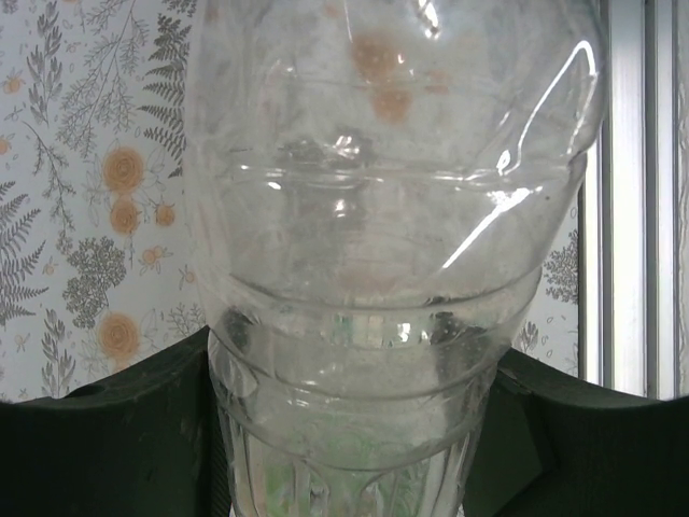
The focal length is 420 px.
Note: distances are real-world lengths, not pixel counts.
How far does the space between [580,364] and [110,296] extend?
0.391 metres

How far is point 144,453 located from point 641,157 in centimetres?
35.6

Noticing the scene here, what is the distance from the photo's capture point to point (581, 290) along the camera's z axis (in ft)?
1.011

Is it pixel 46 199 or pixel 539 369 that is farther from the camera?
pixel 46 199

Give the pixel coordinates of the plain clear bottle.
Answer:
(377, 217)

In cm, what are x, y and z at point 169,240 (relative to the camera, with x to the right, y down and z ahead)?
(-14.7, -1.6, 36.3)

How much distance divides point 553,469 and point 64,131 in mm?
448

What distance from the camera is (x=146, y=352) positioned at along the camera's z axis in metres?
0.368

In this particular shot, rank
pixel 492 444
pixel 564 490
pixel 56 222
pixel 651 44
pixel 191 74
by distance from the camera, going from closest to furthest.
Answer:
pixel 564 490
pixel 492 444
pixel 651 44
pixel 191 74
pixel 56 222

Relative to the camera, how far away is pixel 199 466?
90 mm

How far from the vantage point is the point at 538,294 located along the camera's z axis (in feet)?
1.026

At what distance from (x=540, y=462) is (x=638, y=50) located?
1.132ft

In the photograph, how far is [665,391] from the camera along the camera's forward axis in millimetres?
300

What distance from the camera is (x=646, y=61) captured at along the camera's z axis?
0.979 feet

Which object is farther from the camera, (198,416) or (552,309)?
(552,309)

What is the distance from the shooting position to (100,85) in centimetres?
37.1

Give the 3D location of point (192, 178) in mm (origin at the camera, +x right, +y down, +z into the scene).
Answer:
(-125, -68, 355)

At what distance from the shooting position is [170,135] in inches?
14.20
